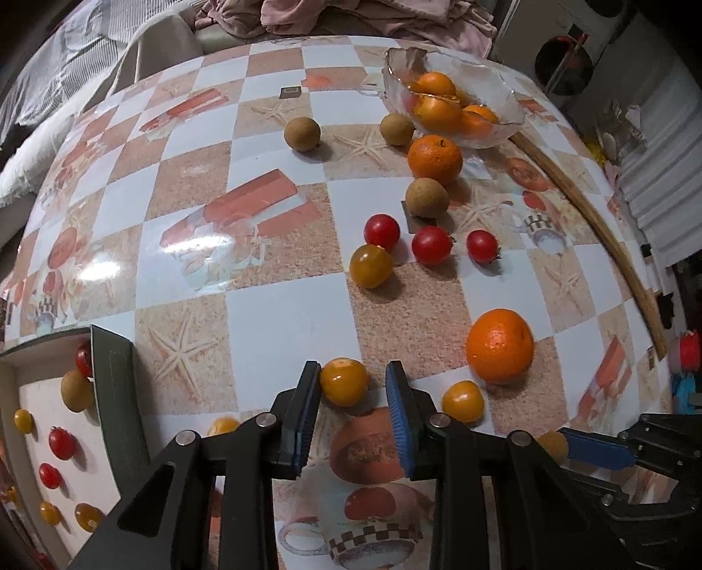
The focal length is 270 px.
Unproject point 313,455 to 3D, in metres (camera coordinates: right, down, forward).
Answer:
(-0.020, 0.077, 0.116)

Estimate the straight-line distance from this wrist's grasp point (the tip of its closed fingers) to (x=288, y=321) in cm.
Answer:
4.1

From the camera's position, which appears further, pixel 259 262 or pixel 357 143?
pixel 357 143

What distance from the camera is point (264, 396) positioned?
0.12 metres

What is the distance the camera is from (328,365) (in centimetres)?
11.9

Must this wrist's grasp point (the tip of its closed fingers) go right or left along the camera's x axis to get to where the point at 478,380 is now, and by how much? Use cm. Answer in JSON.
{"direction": "right", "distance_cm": 6.9}

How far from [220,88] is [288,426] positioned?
313 mm

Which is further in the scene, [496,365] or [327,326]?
[327,326]

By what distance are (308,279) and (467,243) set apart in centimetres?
9.7

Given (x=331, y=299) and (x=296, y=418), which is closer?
(x=296, y=418)

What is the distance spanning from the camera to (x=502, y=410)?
0.13 meters

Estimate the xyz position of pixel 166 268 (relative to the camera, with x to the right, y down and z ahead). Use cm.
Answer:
(-11.5, -1.9, 13.6)

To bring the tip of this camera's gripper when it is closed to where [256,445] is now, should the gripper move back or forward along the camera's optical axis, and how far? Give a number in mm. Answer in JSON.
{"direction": "back", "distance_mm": 64}

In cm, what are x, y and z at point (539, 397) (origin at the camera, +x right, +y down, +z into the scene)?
(11.7, 6.2, 13.4)

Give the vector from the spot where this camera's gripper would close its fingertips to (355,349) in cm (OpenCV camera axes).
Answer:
(0.1, -0.9, 0.4)

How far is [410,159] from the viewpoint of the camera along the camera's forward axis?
0.518ft

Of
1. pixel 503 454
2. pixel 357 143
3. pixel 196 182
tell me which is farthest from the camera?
pixel 357 143

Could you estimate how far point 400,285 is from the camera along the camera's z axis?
14.7cm

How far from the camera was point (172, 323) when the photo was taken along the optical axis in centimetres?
12.7

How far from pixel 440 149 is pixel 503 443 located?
0.16m

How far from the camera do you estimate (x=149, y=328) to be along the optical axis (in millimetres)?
125

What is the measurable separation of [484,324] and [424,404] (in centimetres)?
5.3

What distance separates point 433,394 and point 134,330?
6.93 inches

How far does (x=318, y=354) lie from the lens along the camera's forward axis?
13.1 cm

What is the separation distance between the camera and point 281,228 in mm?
150

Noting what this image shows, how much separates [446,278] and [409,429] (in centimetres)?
9.9

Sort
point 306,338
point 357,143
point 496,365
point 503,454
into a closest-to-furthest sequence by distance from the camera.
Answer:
point 503,454 < point 496,365 < point 306,338 < point 357,143
